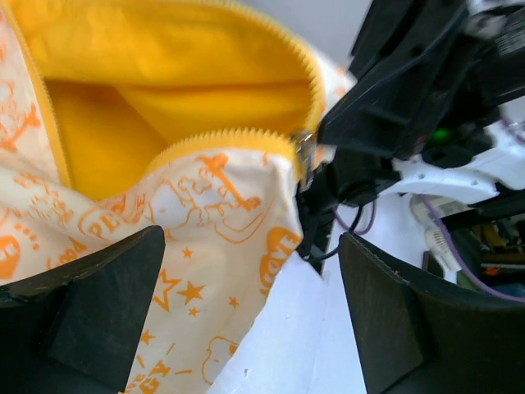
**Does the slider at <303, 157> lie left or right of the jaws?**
For the slider at <303, 157>, it's right.

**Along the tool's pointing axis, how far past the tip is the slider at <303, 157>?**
39 mm ahead.

